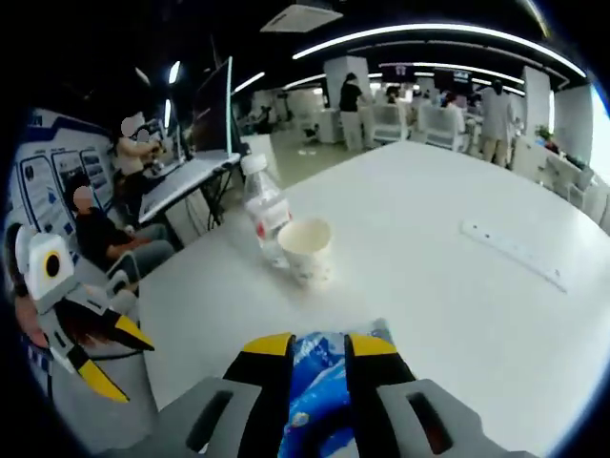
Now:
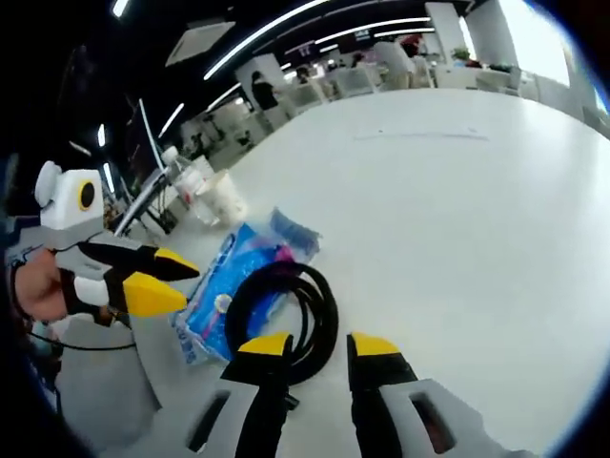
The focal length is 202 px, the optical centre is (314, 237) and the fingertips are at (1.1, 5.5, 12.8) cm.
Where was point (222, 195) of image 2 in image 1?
[315, 264]
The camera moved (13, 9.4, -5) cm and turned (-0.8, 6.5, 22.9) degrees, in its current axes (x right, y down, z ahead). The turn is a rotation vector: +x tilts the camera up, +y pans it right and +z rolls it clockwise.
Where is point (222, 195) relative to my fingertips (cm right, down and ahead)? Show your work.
In image 1: (315, 264)
Lens distortion: too large to triangulate
Depth by eye: about 28.6 cm
Right of the camera: about -14.3 cm
Down from the camera: about -6.6 cm
From the fingertips = (right, down, depth) - fingertips = (-14.3, -6.6, 28.6) - (1.1, 5.5, 12.8) = (-15.4, -12.1, 15.8) cm
Would the fingertips close on that exact spot? no
